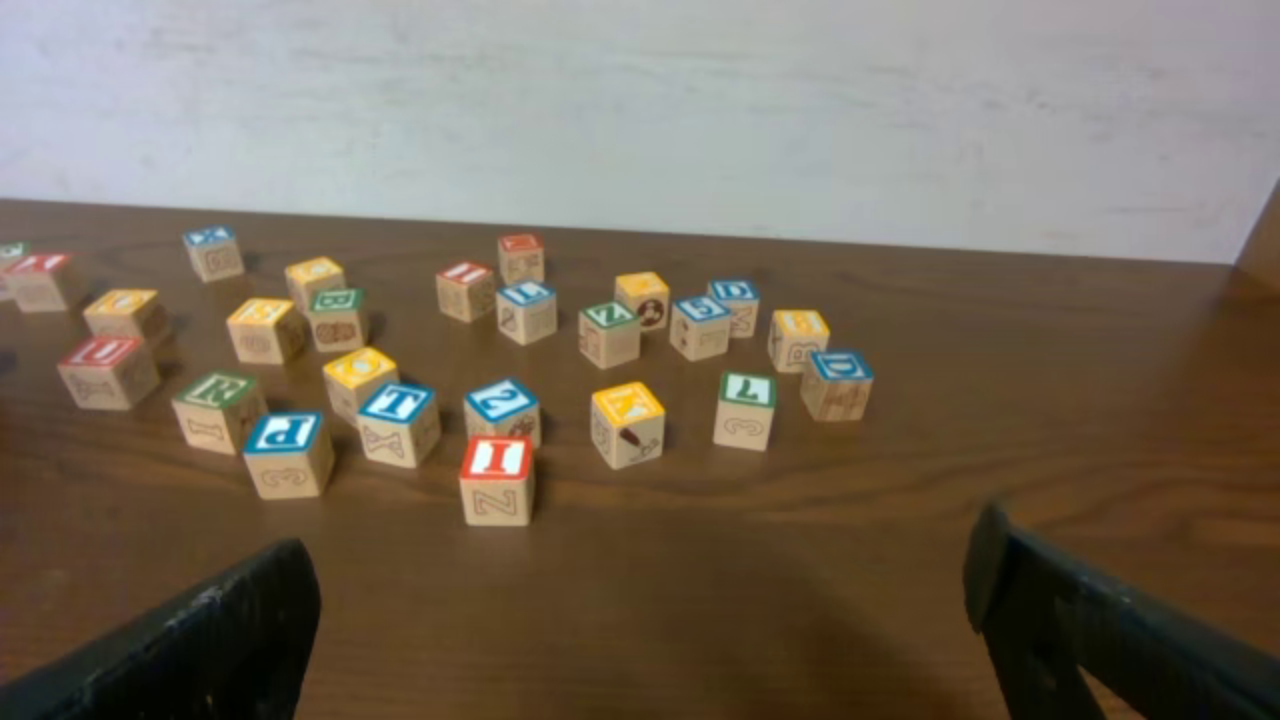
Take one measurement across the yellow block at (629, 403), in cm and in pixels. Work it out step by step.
True size ≈ 2.7 cm
Opposite edges: (603, 410), (653, 397)
Size in pixels = √((653 − 603)² + (410 − 397)²) = 52 px
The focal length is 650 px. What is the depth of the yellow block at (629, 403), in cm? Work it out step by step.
Distance from the camera = focal length × true size ÷ size in pixels = 650 × 2.7 ÷ 52 = 33.8 cm
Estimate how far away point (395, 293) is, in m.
0.486
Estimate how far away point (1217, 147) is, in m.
0.550
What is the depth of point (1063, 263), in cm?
58.7
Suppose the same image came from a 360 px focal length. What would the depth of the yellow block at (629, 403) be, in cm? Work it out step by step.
Distance from the camera = focal length × true size ÷ size in pixels = 360 × 2.7 ÷ 52 = 18.7 cm
